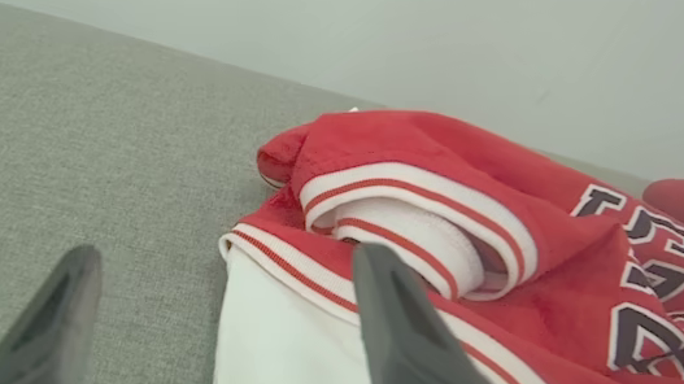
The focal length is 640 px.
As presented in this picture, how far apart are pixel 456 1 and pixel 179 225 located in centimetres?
43.8

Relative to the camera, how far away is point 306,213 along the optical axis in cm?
25.2

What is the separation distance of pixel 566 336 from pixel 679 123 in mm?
529

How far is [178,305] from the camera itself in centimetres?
22.7

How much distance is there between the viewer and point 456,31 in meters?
0.634

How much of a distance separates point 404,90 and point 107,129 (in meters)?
0.393

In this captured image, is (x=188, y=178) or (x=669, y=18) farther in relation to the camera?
(x=669, y=18)

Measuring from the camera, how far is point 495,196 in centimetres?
24.8

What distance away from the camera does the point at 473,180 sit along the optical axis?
0.821 ft

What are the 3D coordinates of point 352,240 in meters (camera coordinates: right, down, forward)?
(0.004, 0.019, 0.245)

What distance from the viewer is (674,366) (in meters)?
0.237

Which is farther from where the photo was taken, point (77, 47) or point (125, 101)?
point (77, 47)

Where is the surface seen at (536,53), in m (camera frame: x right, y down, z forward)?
(0.179, -0.128, 0.650)

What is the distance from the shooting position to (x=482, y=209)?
24.3 centimetres

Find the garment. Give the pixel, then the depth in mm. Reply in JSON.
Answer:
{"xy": [556, 323], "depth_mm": 246}

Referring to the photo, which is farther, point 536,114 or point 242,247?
point 536,114

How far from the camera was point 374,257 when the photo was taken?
105mm

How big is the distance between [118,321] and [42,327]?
0.452 feet
